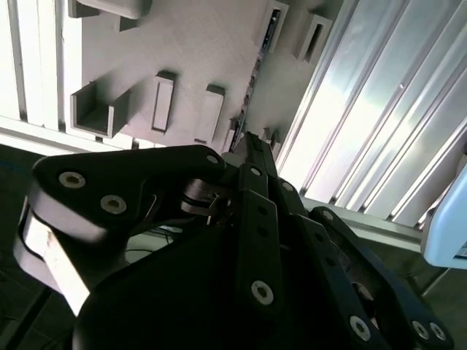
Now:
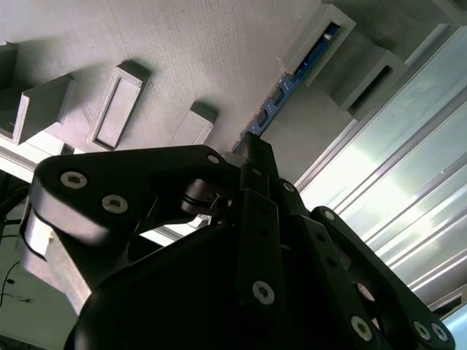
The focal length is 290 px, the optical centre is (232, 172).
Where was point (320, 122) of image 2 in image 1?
[294, 75]
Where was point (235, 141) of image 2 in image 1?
[241, 103]
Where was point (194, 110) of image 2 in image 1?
[209, 90]
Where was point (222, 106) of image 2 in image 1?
[226, 83]
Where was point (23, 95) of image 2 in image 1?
[110, 106]
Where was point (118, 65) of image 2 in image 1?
[156, 75]
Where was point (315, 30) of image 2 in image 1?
[266, 17]
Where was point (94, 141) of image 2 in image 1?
[152, 129]
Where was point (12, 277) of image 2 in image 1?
hidden
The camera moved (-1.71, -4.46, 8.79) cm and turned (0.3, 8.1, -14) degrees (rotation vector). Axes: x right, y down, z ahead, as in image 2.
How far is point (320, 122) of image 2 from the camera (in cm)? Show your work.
In image 1: (294, 75)
Lens distortion: small
Without the rotation = (294, 75) rotated by (-0.3, -8.1, 14) degrees = (273, 92)
Shift in x = 273 - 320 = -47 px
Pixels from centre = 273 - 232 = 41 px
Depth = (focal length × move right - pixels from centre × move ahead) / shift = (290 × (-1.71) - 41 × 8.79) / (-47) = (-495.9 - 360.39) / (-47) = -856.29 / (-47) = 18.2 cm
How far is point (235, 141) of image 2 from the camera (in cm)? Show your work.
In image 1: (241, 103)
Lens distortion: small
Without the rotation = (241, 103) rotated by (-0.3, -8.1, 14) degrees = (217, 104)
Shift in y = 104 - 141 = -37 px
Pixels from centre = 104 - 172 = -68 px
Depth = (focal length × move down - pixels from centre × move ahead) / shift = (290 × (-4.46) - (-68) × 8.79) / (-37) = (-1293.4 - (-597.72)) / (-37) = -695.68 / (-37) = 18.8 cm
